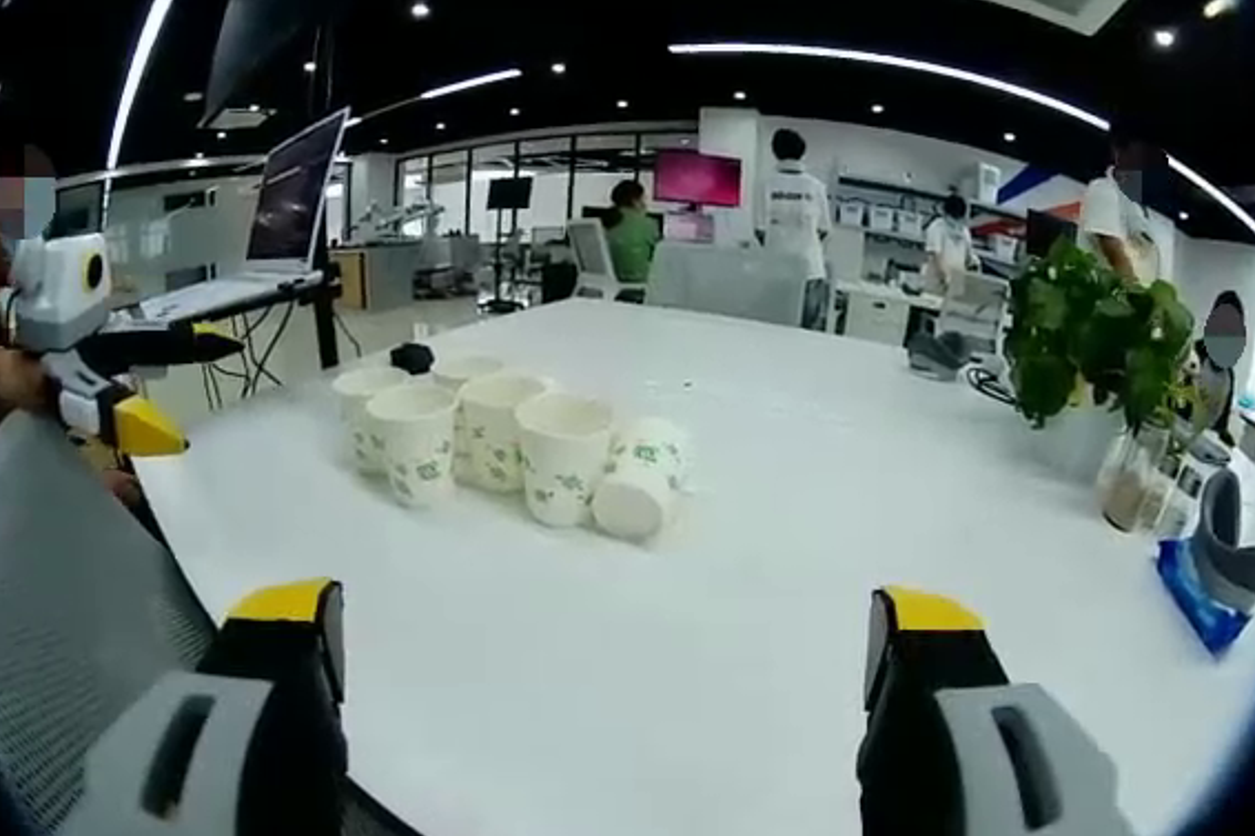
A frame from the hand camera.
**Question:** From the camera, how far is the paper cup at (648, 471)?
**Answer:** 12.8 inches

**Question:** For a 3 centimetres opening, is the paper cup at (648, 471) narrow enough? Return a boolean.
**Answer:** False

